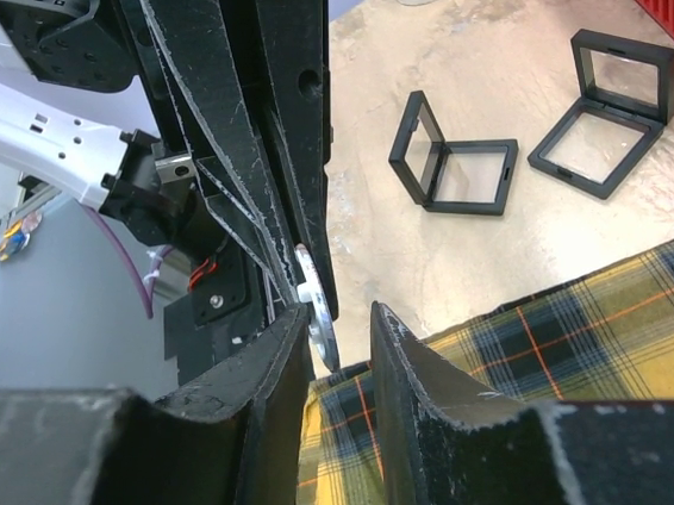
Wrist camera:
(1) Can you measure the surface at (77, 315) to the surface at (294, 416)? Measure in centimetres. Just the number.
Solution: 60.3
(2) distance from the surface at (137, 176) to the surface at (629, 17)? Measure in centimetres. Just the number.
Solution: 45.0
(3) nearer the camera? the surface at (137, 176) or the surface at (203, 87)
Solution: surface at (203, 87)
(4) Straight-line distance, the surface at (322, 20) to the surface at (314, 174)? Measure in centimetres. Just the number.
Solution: 4.9
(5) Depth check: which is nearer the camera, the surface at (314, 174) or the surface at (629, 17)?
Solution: surface at (314, 174)
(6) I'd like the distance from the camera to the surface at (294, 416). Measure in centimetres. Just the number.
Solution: 10.8
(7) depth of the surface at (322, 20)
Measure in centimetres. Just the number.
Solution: 15.1
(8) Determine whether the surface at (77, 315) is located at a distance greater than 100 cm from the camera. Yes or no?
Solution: No.
